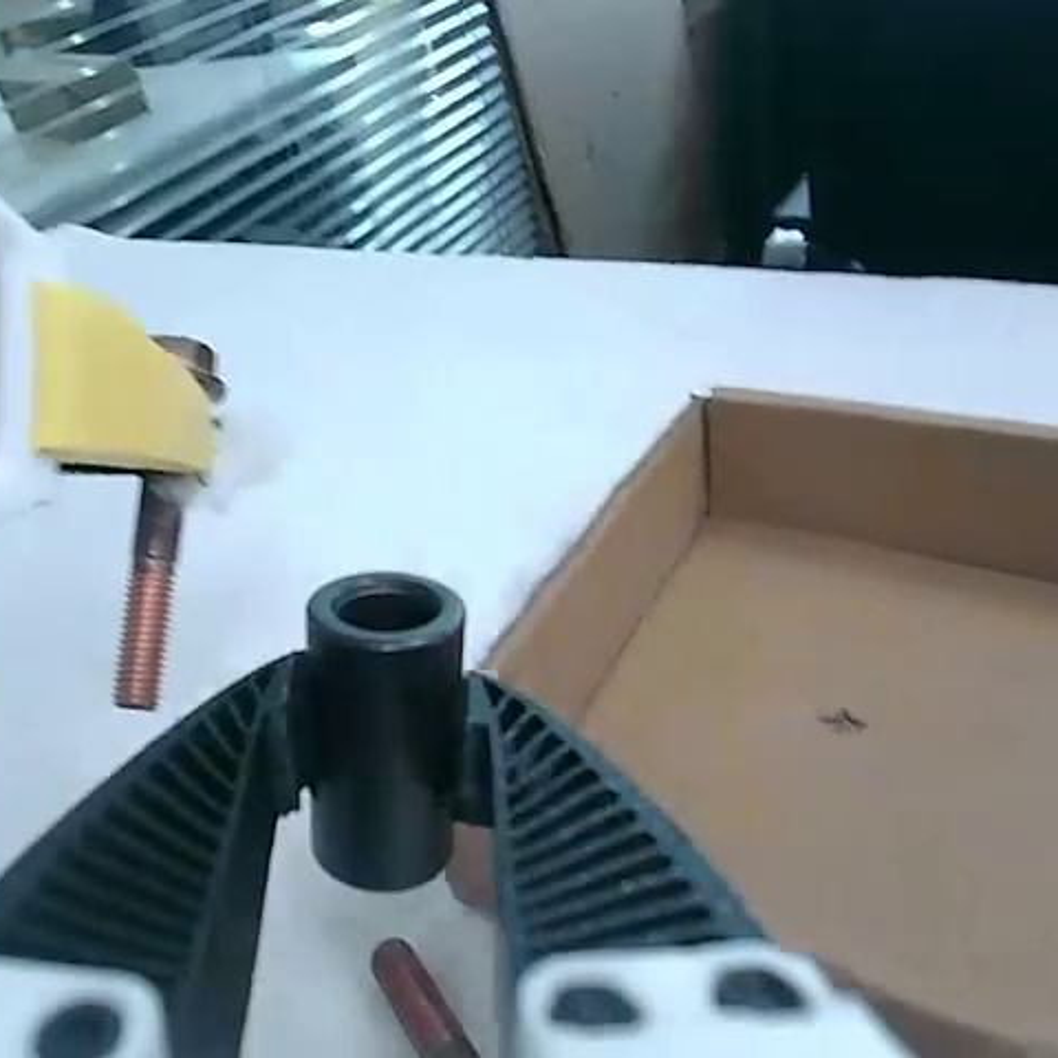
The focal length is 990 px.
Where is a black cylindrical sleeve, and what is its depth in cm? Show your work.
Pixel: (382, 785)
Opposite edges: (385, 574), (385, 889)
Apparent size = 889 - 574 = 315 px
True size ~ 4.0 cm
Distance = focal length * true size / apparent size = 990 * 4.0 / 315 = 12.6 cm
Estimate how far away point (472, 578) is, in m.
0.301
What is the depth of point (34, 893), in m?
0.086
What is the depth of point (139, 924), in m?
0.085
